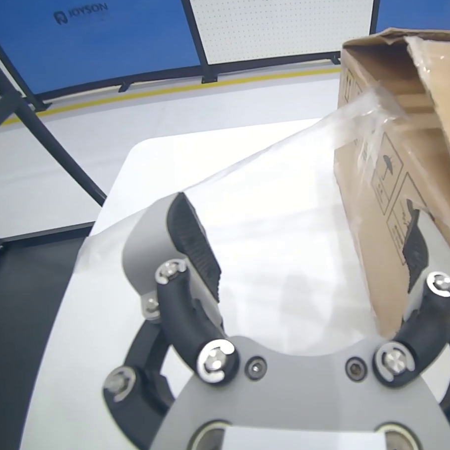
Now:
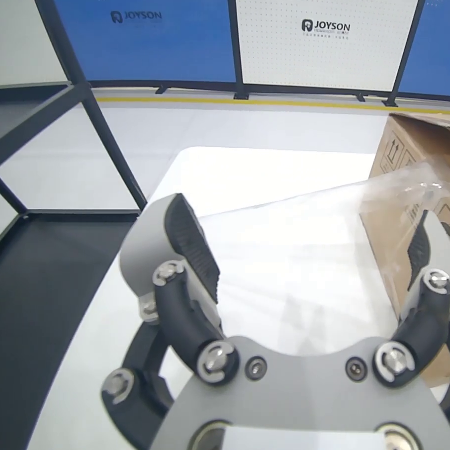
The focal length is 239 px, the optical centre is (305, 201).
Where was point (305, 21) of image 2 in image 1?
out of view
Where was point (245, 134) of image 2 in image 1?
[221, 119]
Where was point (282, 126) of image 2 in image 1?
[258, 103]
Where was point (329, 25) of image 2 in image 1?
out of view
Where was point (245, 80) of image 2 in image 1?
[210, 61]
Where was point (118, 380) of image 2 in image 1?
on the gripper
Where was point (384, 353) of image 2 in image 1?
on the gripper
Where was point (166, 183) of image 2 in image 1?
[120, 186]
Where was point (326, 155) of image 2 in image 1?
[297, 124]
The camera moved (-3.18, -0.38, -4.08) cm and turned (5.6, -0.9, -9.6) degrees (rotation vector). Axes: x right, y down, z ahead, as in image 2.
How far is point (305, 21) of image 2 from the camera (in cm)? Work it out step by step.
Match in image 1: out of view, so can't triangulate
Depth ≈ 186.8 cm
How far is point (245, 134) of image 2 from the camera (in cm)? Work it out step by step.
Match in image 1: (221, 119)
Lens distortion: small
Without the rotation = (221, 119) rotated by (-5.6, 0.9, 9.6) degrees = (240, 133)
Disparity in x = 240 − 245 = -5 px, too small to triangulate
Depth ≈ 176.1 cm
